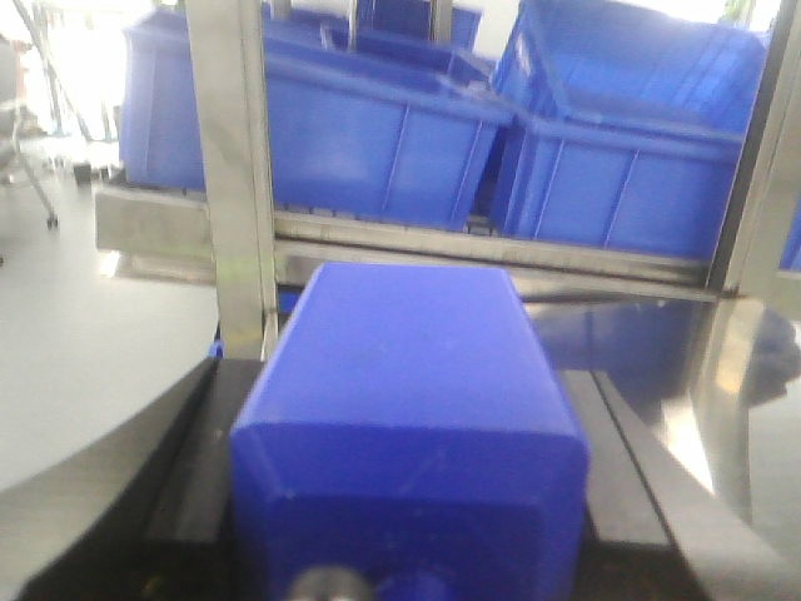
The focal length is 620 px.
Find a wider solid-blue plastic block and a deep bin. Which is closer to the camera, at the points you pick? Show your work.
Wider solid-blue plastic block: pixel (409, 445), depth ≈ 7.1 cm
Deep bin: pixel (377, 138), depth ≈ 76.1 cm
Comparison: 7.1 < 76.1
Closer to the camera: wider solid-blue plastic block
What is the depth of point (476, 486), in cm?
7.1
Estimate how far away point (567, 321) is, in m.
0.715
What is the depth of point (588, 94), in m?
1.029
